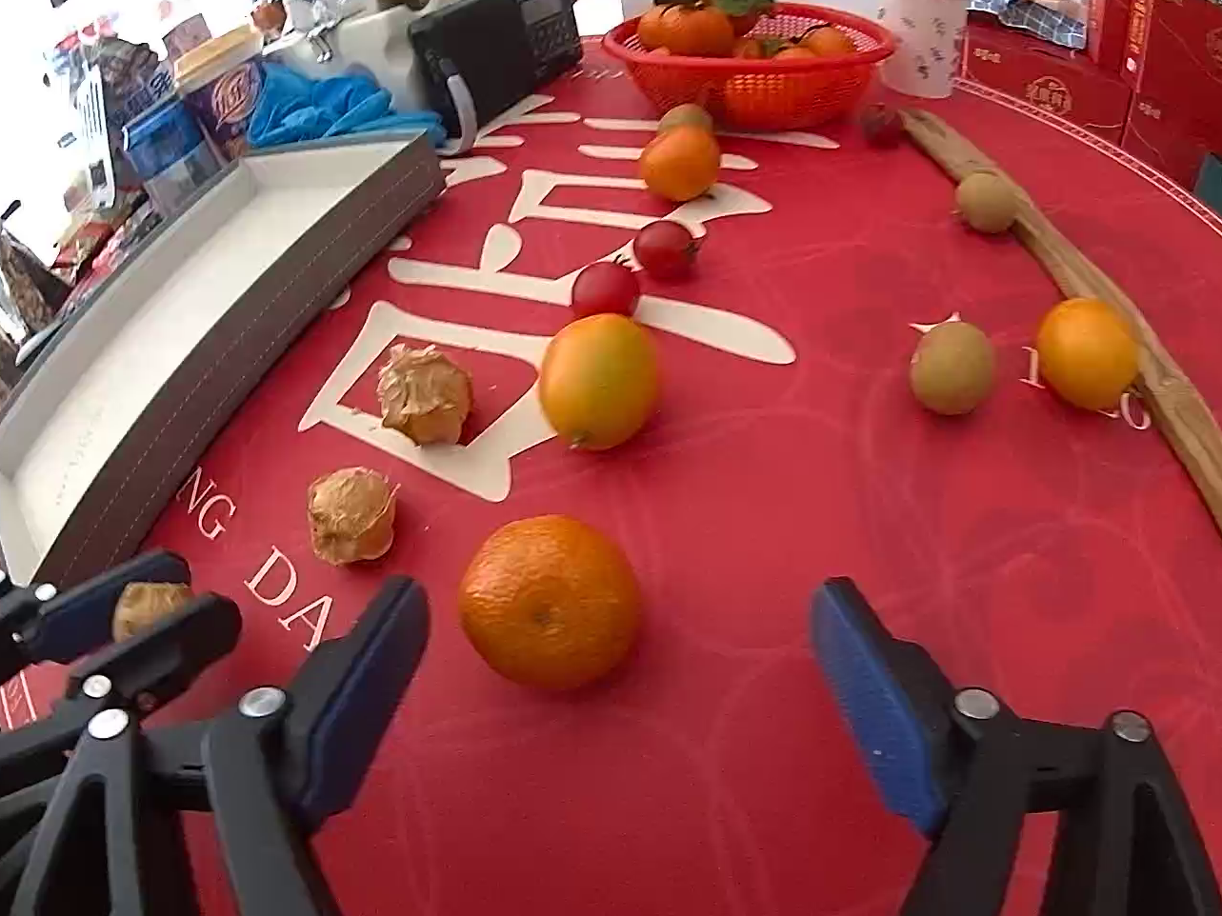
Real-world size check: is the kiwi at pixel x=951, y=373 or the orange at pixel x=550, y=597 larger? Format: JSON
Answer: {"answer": "orange"}
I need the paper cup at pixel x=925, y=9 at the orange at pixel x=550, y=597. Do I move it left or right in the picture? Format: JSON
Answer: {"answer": "left"}
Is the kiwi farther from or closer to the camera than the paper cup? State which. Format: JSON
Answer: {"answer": "closer"}
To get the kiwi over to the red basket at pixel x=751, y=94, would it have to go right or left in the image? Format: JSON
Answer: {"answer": "left"}
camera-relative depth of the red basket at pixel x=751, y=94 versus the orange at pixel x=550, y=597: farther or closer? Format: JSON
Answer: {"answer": "farther"}
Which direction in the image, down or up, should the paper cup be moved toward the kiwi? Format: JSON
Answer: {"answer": "down"}
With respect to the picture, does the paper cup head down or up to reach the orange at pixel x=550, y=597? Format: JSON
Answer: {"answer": "down"}
